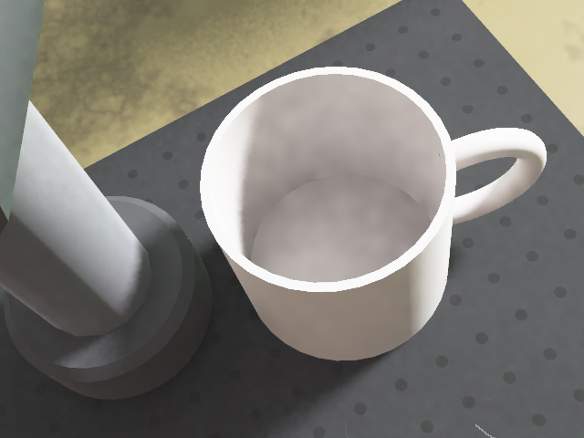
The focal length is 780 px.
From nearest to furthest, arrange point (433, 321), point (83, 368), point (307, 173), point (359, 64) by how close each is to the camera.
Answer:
1. point (83, 368)
2. point (433, 321)
3. point (307, 173)
4. point (359, 64)

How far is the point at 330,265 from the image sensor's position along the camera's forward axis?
1.031 ft

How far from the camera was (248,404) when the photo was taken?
0.298 m

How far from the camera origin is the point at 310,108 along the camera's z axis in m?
0.286

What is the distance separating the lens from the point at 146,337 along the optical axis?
0.279 metres

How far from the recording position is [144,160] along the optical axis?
355 millimetres

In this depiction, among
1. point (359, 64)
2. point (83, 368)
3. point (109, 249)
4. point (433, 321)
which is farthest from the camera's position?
point (359, 64)

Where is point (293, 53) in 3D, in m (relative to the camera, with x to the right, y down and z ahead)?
(0.001, -0.079, 0.371)

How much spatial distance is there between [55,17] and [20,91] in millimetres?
240

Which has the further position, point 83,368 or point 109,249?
point 83,368

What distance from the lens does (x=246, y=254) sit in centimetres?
31.3

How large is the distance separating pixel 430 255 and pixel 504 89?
12.9 centimetres

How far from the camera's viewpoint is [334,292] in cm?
23.4

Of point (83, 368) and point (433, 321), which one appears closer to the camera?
point (83, 368)

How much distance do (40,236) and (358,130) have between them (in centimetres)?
13.1

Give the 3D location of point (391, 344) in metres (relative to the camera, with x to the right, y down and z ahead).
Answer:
(0.037, 0.047, 0.293)

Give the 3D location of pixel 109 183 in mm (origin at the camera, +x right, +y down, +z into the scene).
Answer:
(-83, -16, 352)

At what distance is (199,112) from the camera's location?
36.2 centimetres

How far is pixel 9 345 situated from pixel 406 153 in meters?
0.181

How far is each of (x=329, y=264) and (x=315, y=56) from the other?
0.108 metres

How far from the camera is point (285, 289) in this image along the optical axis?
0.238 meters

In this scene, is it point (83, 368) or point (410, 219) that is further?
point (410, 219)

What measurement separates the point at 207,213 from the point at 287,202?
0.083m
